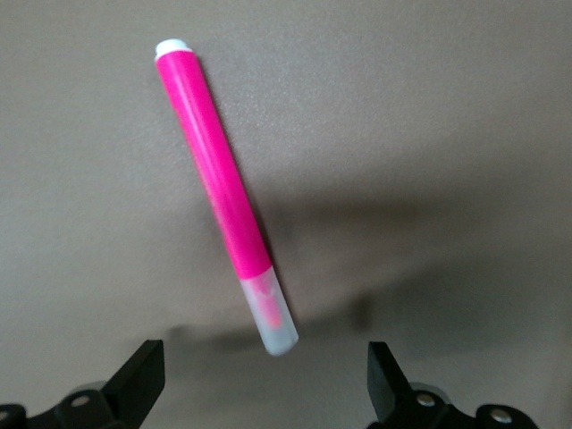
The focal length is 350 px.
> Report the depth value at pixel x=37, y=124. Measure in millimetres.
144 mm.
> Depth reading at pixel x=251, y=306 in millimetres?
148 mm.
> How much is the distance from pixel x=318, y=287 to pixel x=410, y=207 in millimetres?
51 mm.
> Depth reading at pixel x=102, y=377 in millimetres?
164 mm.
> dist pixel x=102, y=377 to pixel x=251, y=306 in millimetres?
84 mm.
